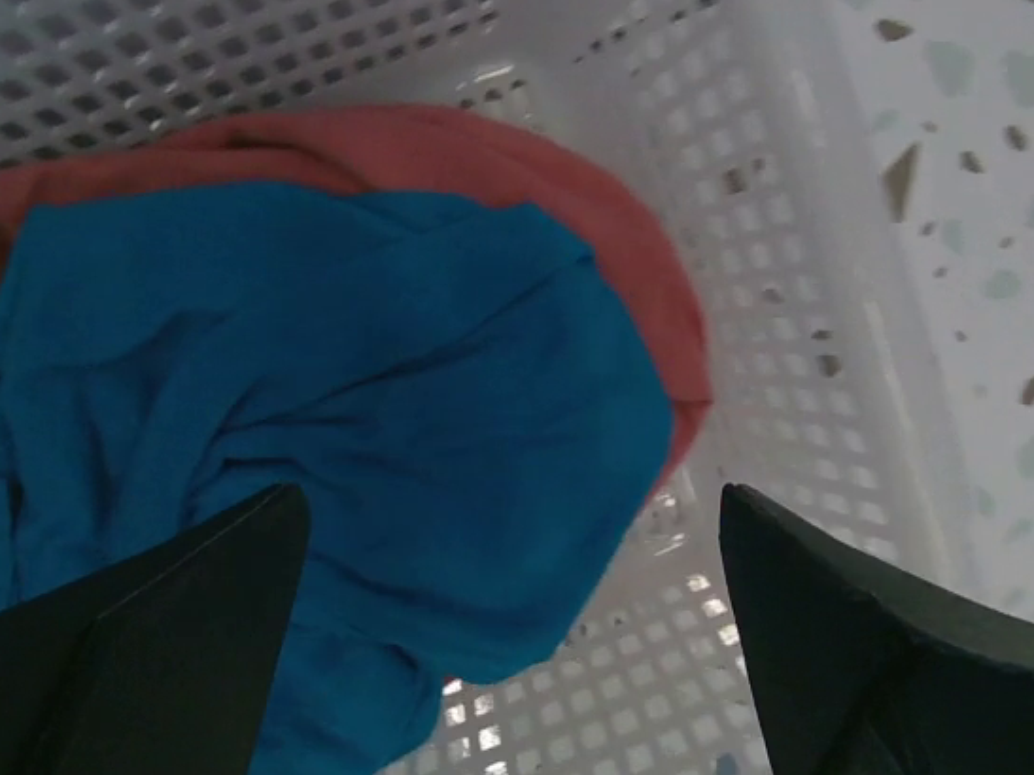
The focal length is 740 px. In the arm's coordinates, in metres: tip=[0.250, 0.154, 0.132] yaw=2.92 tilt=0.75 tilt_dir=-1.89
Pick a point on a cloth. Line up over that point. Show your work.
Cloth: at (428, 360)
Going straight down, the gripper lands at: (500, 453)
Error right in the image ≈ -0.019 m
Error up in the image ≈ 0.024 m
Image right, in the arm's axes = (cos(yaw), sin(yaw)) = (cos(2.92), sin(2.92)) = (-0.976, 0.220)
Image up, in the arm's axes = (-sin(yaw), cos(yaw)) = (-0.220, -0.976)
Move = error right × image right + error up × image up = -0.019 × (-0.976, 0.220) + 0.024 × (-0.220, -0.976) = (0.013, -0.028) m
Goal = tip + move = (0.250, 0.154) + (0.013, -0.028) = (0.263, 0.126) m
Distance to move = √(0.013² + (-0.028)²) = 0.031 m
Already lined up (within 0.02 m)? 0.031 ≥ 0.02, so no
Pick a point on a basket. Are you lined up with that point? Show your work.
Basket: at (666, 48)
Going straight down, the gripper lands at: (500, 453)
Error right in the image ≈ 0.041 m
Error up in the image ≈ 0.105 m
Image right, in the arm's axes = (cos(yaw), sin(yaw)) = (cos(2.92), sin(2.92)) = (-0.976, 0.220)
Image up, in the arm's axes = (-sin(yaw), cos(yaw)) = (-0.220, -0.976)
Move = error right × image right + error up × image up = 0.041 × (-0.976, 0.220) + 0.105 × (-0.220, -0.976) = (-0.063, -0.093) m
Goal = tip + move = (0.250, 0.154) + (-0.063, -0.093) = (0.187, 0.061) m
Distance to move = √((-0.063)² + (-0.093)²) = 0.112 m
Lined up (within 0.02 m)? 0.112 ≥ 0.02, so no
